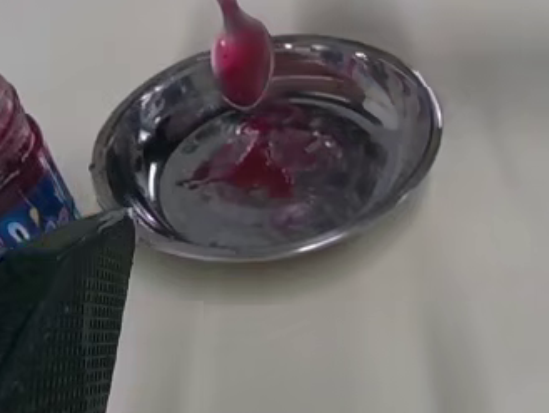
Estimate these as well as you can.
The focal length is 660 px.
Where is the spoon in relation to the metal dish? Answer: The spoon is held above the metal dish.
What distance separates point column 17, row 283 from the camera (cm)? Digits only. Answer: 7.4
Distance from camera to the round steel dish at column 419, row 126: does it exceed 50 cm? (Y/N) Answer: N.
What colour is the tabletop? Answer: Off-white
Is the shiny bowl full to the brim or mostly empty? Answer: It is mostly empty, with just some residue spread on the bottom.
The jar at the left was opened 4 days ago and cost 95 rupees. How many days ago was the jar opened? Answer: The jar was opened 4 days ago.
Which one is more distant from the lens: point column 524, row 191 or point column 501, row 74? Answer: point column 501, row 74
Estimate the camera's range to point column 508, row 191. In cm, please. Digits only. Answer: 25.2
